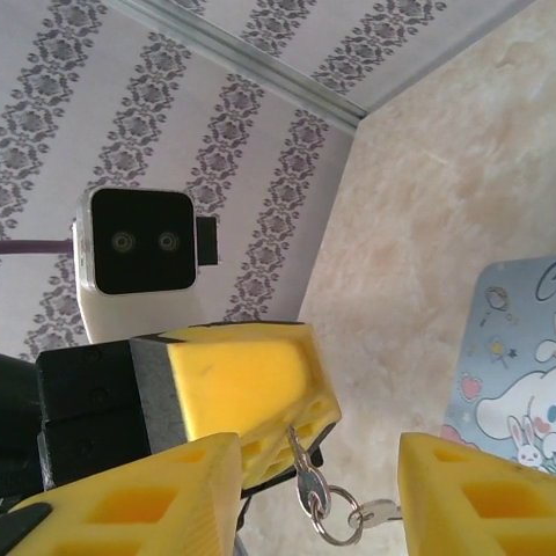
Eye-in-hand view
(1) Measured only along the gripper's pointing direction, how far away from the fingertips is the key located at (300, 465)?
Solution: 2.2 cm
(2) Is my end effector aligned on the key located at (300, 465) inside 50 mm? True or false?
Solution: True
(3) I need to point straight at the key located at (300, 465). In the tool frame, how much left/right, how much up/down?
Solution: Left 0.5 cm, down 2.7 cm
